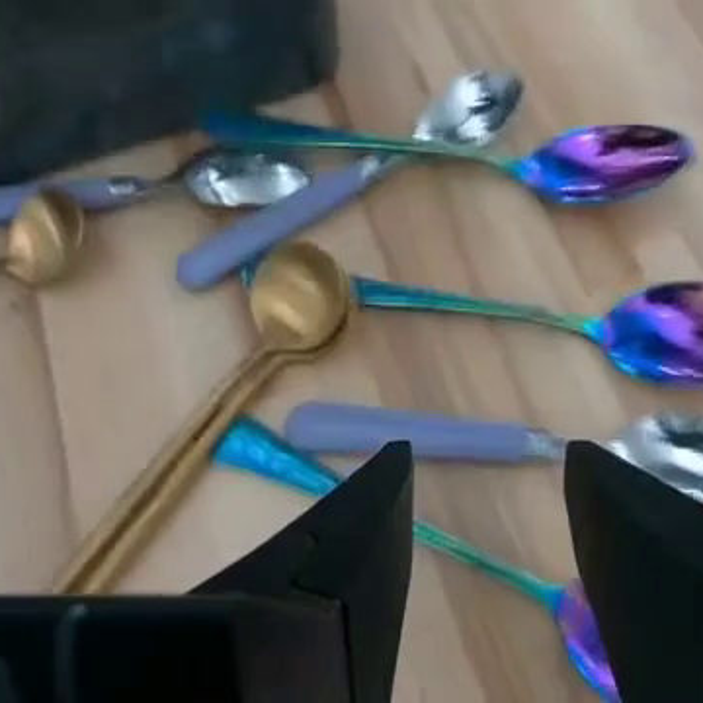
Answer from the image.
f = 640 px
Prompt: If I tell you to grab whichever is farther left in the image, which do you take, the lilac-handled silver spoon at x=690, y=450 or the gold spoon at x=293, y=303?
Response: The gold spoon

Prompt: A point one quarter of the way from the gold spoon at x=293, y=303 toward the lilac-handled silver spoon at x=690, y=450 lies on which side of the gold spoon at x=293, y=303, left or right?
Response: Right

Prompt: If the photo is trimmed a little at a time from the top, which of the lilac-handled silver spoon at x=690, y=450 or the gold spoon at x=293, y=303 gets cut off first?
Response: The gold spoon

